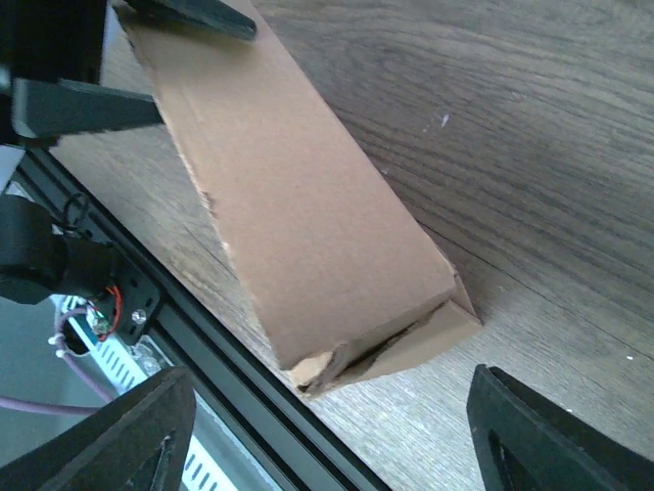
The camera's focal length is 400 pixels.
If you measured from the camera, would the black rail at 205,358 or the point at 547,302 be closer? point at 547,302
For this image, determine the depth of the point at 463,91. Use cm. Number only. 32.6
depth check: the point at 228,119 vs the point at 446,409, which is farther point at 446,409
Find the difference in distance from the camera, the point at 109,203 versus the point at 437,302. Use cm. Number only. 37.1
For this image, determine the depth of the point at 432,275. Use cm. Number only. 12.4
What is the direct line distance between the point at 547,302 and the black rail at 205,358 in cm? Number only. 29.8
